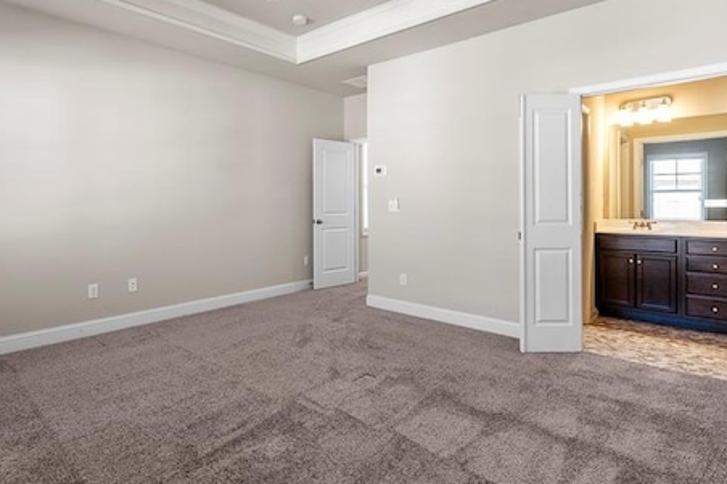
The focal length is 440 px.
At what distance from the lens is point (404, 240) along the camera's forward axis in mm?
5051

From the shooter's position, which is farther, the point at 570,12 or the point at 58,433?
the point at 570,12

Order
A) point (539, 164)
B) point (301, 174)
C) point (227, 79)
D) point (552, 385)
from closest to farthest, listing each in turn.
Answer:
point (552, 385) → point (539, 164) → point (227, 79) → point (301, 174)

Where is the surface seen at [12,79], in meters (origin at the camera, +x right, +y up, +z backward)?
(-2.92, 1.34, -3.25)

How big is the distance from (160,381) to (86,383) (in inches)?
19.7

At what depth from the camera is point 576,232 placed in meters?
3.89

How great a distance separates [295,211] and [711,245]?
441 cm

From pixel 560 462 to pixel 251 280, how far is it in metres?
3.94

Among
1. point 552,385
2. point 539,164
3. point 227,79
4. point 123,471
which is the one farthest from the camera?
point 227,79

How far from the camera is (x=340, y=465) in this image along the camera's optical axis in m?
2.19

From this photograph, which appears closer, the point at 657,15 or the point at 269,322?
the point at 657,15

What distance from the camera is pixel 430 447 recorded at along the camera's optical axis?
2381 millimetres

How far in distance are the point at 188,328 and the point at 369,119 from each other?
3.05m

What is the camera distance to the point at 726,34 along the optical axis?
10.9ft

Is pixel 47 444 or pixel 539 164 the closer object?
pixel 47 444

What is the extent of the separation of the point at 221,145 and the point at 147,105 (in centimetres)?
96

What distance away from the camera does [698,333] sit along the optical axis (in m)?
4.65

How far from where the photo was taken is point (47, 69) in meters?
3.46

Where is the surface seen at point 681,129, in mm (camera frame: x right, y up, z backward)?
(3378, 1240, -5117)

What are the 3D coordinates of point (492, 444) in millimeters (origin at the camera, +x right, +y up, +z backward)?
(636, -1015, -2445)

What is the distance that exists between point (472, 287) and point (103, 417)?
3330 millimetres

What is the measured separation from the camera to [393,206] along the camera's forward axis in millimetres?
5105

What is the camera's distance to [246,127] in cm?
523
